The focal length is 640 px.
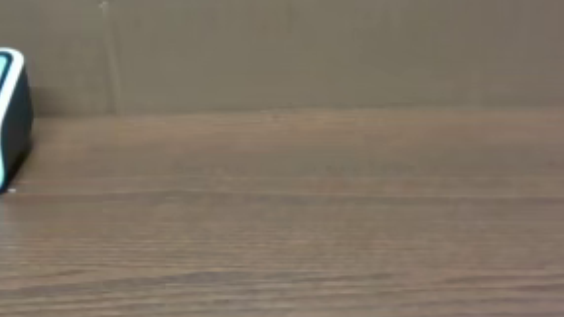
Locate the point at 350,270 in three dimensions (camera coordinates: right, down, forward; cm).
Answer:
(4.0, 6.9, 41.2)

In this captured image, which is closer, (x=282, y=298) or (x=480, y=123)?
(x=282, y=298)

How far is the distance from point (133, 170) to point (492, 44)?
1.098 ft

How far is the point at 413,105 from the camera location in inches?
24.81

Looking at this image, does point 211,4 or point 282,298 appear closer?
point 282,298

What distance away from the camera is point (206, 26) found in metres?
0.593

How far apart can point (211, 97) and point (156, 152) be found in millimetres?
97

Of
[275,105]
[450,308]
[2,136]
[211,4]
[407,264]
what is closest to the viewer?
[450,308]

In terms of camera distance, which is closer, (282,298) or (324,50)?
(282,298)

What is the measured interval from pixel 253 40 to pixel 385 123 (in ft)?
0.463

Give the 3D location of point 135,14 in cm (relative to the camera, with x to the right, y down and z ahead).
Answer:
(-13.9, -13.6, 58.7)

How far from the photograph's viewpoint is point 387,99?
62.7cm

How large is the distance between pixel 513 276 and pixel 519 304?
0.025m

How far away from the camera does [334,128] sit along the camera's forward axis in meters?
0.591

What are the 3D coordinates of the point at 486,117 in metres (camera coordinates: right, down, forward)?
(0.176, -0.037, 0.607)

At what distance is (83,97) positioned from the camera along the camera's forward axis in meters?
0.625

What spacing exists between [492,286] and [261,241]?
0.140 metres

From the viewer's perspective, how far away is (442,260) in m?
0.421

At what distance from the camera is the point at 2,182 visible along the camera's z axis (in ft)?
1.607

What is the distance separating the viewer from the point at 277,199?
485 millimetres

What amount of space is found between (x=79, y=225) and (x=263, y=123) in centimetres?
21.7

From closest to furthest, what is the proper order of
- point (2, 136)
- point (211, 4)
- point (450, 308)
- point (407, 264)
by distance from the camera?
point (450, 308) → point (407, 264) → point (2, 136) → point (211, 4)

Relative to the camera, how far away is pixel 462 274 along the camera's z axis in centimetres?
41.0
